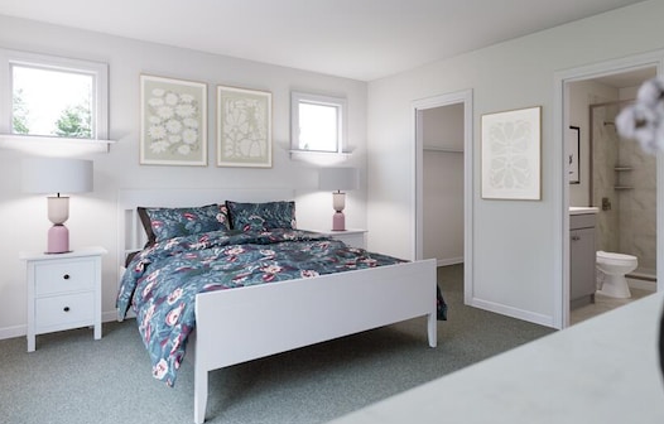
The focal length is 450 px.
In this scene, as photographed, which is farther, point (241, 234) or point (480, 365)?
point (241, 234)

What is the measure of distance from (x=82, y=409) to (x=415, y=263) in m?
2.06

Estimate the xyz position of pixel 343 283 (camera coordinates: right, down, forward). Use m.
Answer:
(0.07, 0.42, 2.69)

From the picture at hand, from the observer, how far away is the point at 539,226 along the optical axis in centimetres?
372

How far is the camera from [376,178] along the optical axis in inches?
214

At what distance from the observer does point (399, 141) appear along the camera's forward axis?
5095 millimetres

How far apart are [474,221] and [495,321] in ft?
3.12

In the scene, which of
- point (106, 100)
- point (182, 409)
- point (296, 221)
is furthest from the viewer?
point (296, 221)

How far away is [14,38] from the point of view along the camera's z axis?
3.57 metres

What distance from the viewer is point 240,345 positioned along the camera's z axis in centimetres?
233

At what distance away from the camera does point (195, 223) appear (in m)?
3.86

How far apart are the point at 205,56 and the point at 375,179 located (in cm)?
233

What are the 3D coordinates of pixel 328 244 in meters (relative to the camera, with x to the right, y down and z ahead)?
(-0.02, 0.26, 3.73)

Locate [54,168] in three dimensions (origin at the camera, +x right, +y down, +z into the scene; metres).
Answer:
(-1.96, -0.31, 3.30)

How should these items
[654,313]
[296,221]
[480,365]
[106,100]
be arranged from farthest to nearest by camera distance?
[296,221] > [106,100] > [654,313] > [480,365]

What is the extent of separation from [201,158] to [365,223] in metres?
2.14

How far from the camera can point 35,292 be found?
3272mm

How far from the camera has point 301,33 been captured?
12.6 feet

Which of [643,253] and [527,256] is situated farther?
[643,253]

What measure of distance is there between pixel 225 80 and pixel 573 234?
360cm

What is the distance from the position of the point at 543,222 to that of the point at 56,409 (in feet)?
11.6

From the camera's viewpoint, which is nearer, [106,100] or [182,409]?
[182,409]

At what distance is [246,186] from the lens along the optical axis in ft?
15.3
